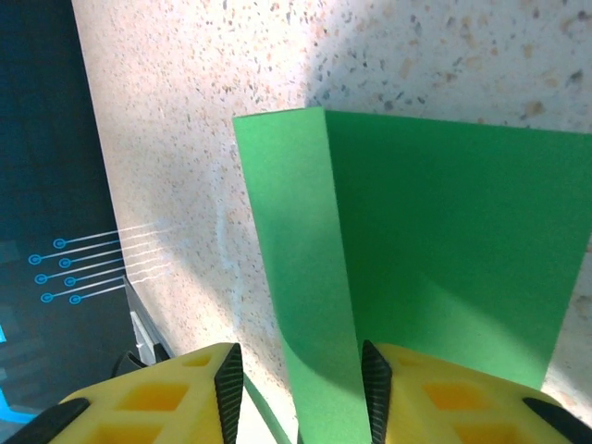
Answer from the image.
- depth at the green paper near (x=459, y=222) (millimeters): 96
- the green paper near (x=459, y=222) lateral side: right
